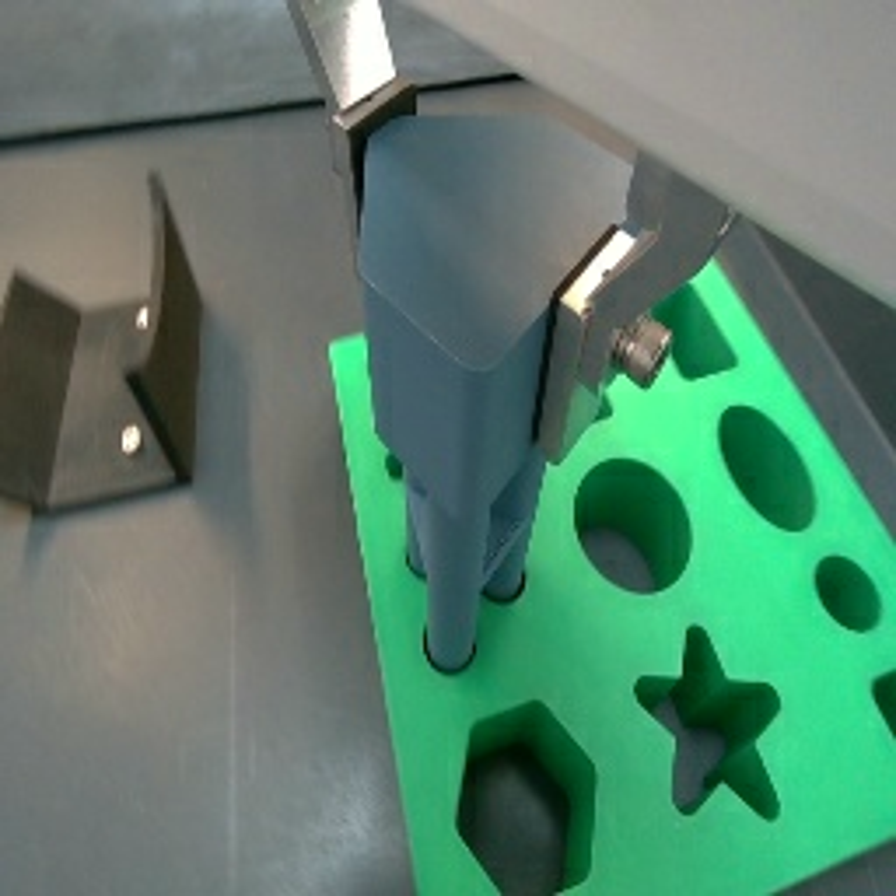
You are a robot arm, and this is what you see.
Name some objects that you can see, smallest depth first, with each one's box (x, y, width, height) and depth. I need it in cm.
green shape sorting board: [332, 266, 564, 630]; 23.0 cm
black metal bracket: [0, 175, 203, 336]; 33.1 cm

